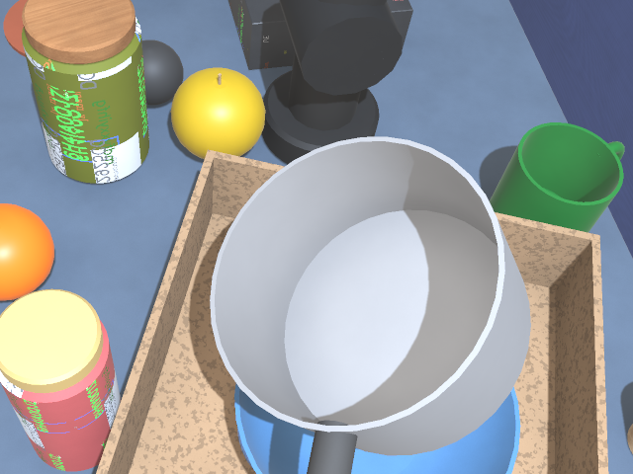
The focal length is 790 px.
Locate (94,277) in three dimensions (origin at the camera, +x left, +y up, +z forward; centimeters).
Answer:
(17.2, -3.2, 60.2)

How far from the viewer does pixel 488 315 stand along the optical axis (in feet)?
1.58

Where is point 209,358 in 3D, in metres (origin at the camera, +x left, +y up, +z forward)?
(0.079, -0.089, 0.573)

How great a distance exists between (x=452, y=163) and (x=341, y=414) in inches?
6.90

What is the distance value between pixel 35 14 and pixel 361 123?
0.913 ft

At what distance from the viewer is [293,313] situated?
0.54 m

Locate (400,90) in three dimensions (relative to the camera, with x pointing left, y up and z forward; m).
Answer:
(-0.080, 0.141, 0.759)

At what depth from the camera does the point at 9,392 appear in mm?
419

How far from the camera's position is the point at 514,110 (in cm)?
76.3

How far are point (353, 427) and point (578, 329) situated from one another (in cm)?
25.2

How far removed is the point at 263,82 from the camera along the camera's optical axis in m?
0.74

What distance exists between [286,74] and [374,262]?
0.812 feet

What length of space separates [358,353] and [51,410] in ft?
0.63

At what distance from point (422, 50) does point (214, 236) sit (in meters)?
0.31

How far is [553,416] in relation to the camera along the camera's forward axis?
583mm

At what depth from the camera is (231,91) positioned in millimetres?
632

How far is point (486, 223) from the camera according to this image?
0.47 m

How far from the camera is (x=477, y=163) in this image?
2.355 feet
